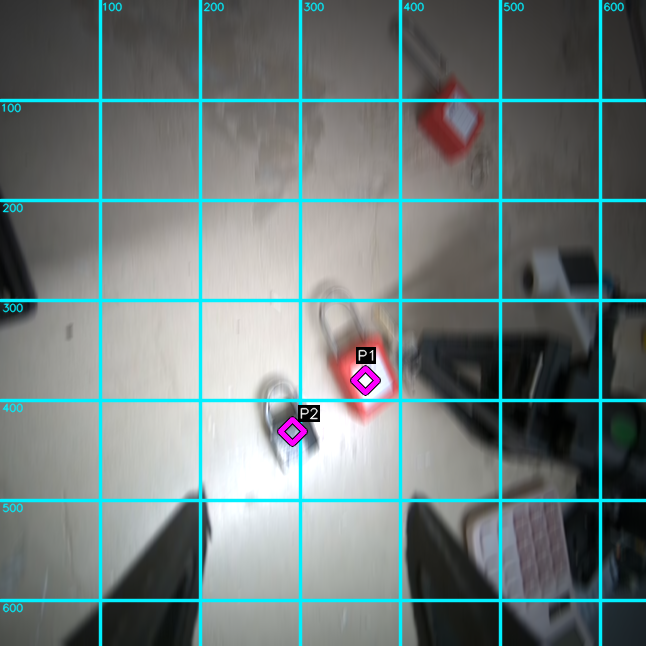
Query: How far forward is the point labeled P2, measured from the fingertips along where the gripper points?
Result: Along the gripper's pointing direction, the point labeled P2 lies ahead of the fingertips by 13 centimetres.
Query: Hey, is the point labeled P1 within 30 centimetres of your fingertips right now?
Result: yes
